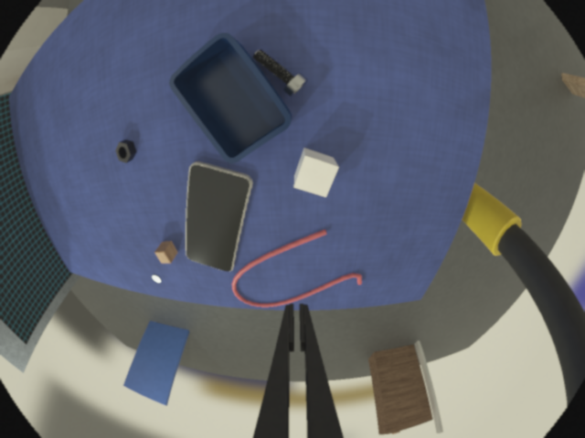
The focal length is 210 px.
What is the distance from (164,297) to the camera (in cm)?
36.1

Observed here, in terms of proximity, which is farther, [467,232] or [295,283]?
[467,232]

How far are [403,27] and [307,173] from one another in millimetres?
191

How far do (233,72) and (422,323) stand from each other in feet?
9.516

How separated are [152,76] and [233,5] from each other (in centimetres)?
11.5

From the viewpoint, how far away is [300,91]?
0.171 meters

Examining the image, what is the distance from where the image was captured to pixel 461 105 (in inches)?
6.22

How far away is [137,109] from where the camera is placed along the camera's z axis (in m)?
0.172

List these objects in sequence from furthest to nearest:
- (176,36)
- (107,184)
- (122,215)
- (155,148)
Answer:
1. (122,215)
2. (107,184)
3. (155,148)
4. (176,36)

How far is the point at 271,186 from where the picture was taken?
8.89 inches

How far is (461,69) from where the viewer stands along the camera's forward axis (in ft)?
0.441

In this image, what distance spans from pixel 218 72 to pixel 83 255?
0.527m

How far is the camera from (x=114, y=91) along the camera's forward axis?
0.154 meters

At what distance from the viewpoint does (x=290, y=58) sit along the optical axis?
0.502 ft

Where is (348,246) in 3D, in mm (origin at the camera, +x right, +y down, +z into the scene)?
(75, 37, 269)

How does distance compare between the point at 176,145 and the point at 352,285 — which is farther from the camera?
the point at 352,285

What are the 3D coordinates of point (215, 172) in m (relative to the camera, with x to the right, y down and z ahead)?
(-0.083, -0.051, 0.208)
